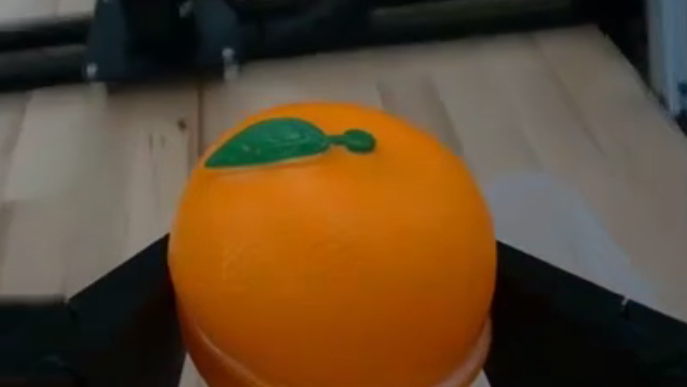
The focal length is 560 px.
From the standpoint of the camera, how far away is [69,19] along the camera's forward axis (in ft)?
1.56

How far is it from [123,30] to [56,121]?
3.62 inches

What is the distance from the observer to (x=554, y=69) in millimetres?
459

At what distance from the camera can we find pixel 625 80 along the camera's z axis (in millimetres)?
452

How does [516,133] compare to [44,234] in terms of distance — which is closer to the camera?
[44,234]

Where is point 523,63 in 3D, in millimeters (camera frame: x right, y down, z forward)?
(143, -105, 463)

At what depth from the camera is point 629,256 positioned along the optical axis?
0.35 m

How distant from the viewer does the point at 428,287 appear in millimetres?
78

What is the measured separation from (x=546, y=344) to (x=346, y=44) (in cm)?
41.0

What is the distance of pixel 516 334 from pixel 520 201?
0.980 ft

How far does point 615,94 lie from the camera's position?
44.2cm

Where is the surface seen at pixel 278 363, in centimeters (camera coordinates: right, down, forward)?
(-0.9, 2.2, 7.5)

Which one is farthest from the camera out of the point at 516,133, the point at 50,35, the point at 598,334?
the point at 50,35

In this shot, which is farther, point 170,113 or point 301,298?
point 170,113

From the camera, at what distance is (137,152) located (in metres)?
0.40

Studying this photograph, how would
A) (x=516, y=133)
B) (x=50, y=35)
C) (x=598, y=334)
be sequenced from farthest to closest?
1. (x=50, y=35)
2. (x=516, y=133)
3. (x=598, y=334)

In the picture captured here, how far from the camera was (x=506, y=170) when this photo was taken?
1.281 ft

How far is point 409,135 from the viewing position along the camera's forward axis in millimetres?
90

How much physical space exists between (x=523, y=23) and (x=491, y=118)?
0.388 ft

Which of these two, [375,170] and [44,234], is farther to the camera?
[44,234]

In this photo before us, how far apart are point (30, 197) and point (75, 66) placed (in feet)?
0.42

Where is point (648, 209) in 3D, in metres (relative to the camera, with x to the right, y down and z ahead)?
(0.189, 0.010, 0.373)

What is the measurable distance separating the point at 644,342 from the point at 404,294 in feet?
0.09
